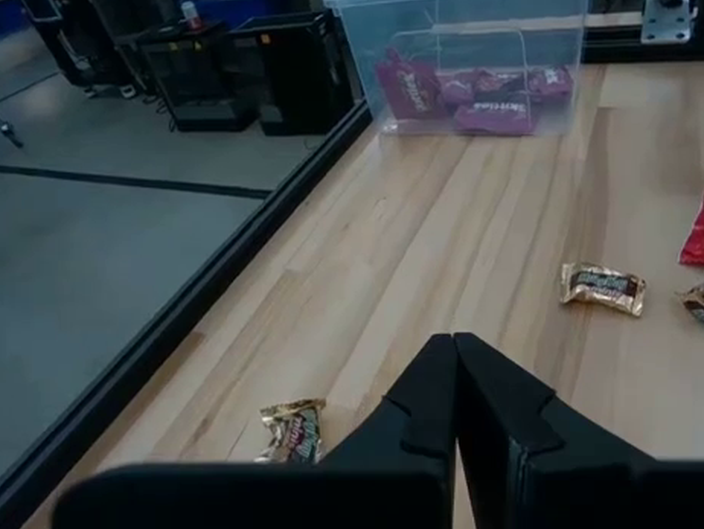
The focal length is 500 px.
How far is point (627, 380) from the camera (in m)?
0.276
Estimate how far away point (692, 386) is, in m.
0.267
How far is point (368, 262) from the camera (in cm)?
39.4
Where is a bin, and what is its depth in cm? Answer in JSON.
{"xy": [468, 55], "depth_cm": 46.1}
